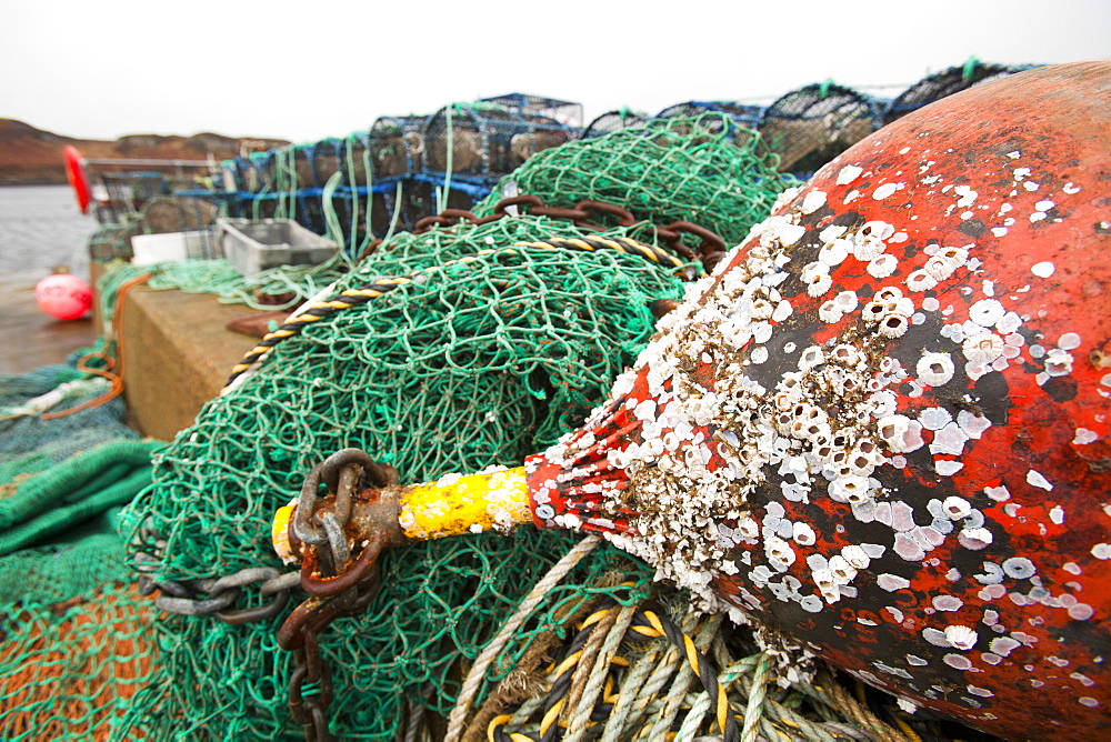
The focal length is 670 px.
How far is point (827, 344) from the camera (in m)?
0.86
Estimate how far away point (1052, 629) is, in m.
0.79
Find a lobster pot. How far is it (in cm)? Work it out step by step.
Position in the image: (488, 139)
Endpoints: (424, 144), (573, 131)
Size in the image = √((573 - 424)² + (144 - 131)²) = 150 px
Actual size ≈ 54.1 cm
Depth = focal length × actual size / size in the image = 670 × 54.1 / 150 = 241.6 cm
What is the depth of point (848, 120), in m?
2.08
